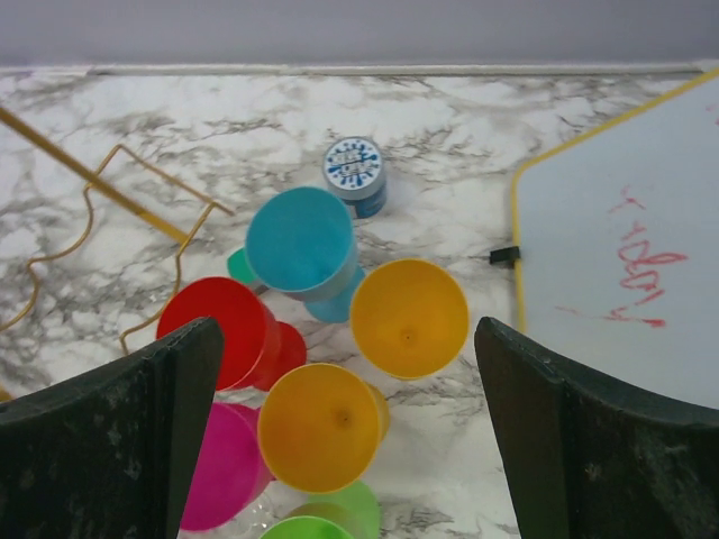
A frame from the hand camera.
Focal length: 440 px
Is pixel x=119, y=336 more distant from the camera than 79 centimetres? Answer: no
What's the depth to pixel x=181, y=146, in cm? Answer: I'd say 55.9 centimetres.
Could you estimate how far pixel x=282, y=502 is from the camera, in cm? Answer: It's about 43.6 centimetres away.
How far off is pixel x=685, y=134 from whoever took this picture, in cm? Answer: Somewhere near 33.2 centimetres.
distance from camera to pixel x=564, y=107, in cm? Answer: 52.1 centimetres, roughly.
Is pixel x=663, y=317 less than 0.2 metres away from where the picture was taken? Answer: no
